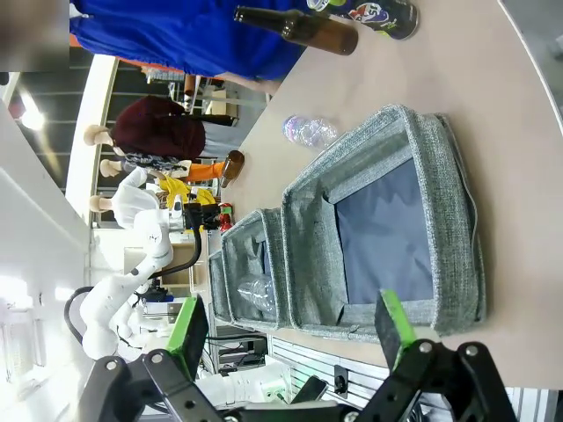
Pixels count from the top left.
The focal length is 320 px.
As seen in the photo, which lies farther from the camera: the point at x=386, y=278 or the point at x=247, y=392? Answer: The point at x=247, y=392
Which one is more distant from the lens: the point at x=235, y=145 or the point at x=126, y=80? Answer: The point at x=126, y=80
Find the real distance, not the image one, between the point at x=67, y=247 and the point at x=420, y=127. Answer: 4990 mm
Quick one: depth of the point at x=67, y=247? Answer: 3960 mm
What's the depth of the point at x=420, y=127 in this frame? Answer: 259 mm
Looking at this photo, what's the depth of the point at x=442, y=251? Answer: 233 mm
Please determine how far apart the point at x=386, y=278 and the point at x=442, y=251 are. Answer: 161 mm
